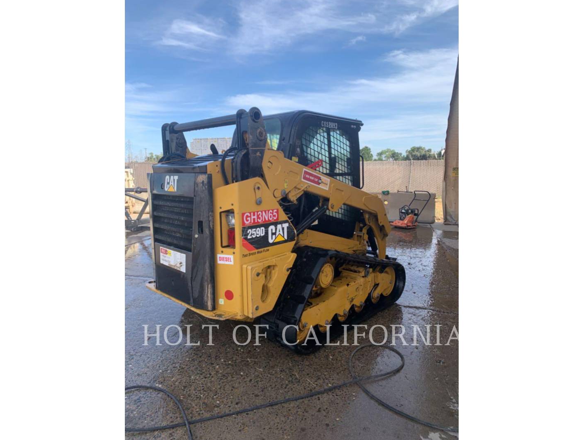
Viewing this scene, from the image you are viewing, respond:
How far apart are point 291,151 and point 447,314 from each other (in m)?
2.95

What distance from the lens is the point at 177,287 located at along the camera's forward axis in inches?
140

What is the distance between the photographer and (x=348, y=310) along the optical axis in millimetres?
4221

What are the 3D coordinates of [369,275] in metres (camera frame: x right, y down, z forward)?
(0.96, 0.70, 4.52)

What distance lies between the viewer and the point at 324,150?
15.2 feet

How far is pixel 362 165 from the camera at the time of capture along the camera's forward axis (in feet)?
17.2

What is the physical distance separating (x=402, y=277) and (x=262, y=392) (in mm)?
2838

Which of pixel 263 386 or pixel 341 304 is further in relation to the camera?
pixel 341 304

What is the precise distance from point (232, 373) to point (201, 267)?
3.51 feet

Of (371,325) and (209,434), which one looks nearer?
(209,434)

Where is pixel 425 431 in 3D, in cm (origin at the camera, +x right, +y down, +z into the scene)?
(99, 158, 268)

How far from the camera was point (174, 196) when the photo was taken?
355 centimetres

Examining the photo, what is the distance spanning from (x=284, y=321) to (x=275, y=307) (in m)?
0.21

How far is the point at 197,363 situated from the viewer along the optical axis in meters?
3.58

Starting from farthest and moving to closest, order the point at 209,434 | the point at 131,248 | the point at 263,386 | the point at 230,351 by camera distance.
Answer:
the point at 131,248
the point at 230,351
the point at 263,386
the point at 209,434

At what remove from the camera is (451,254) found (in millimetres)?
8114

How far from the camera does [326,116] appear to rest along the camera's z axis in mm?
4553

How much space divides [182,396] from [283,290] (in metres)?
1.32

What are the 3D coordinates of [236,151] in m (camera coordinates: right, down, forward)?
(-0.55, -0.67, 3.49)

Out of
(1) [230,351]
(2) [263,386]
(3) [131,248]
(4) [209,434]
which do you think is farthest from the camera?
(3) [131,248]

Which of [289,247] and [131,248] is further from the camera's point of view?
[131,248]

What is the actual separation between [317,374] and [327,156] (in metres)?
2.64

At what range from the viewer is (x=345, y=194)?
448 centimetres
